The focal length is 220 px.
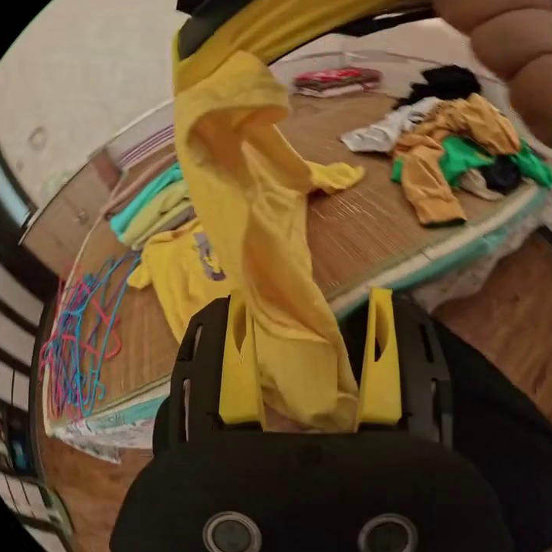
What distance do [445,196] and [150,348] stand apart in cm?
66.6

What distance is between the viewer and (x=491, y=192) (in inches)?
13.35

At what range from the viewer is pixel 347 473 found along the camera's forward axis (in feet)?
0.12

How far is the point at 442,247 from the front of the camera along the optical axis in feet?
1.01

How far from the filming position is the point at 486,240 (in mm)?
309

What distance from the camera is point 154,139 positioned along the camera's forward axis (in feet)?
5.28

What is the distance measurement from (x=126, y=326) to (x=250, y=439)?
52.6 cm

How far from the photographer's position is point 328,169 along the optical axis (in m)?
0.53

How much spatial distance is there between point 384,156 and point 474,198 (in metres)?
0.30

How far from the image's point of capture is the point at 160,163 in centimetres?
51.9

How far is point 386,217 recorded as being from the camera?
387 mm

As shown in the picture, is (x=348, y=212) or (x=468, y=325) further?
(x=468, y=325)

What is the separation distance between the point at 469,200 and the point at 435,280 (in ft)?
0.84

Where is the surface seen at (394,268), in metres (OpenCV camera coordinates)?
(0.188, -0.014, 0.311)

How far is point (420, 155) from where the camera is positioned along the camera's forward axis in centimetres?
38.5

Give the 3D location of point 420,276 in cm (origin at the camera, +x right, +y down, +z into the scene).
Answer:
(23.0, -0.1, 29.7)

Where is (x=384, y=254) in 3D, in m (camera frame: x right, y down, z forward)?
(0.180, -0.039, 0.334)

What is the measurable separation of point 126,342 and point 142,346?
0.07 m

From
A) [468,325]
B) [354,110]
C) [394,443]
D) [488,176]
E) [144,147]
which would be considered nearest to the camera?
[394,443]

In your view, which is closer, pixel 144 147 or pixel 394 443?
pixel 394 443

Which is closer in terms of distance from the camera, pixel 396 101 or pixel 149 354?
pixel 149 354

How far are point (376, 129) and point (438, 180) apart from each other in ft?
0.98

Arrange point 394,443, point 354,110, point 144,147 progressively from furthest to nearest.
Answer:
1. point 144,147
2. point 354,110
3. point 394,443
